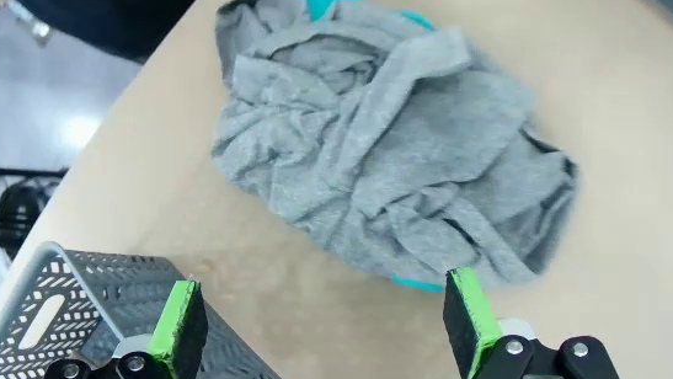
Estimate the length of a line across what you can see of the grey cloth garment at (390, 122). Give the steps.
Physical span ≈ 16.7 cm
Edge pixels: (348, 262), (420, 24)
Span in the image = √((420 - 348)² + (262 - 24)²) = 249 px
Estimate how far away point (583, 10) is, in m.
0.296
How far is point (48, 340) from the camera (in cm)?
33.0
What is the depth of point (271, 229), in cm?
34.7
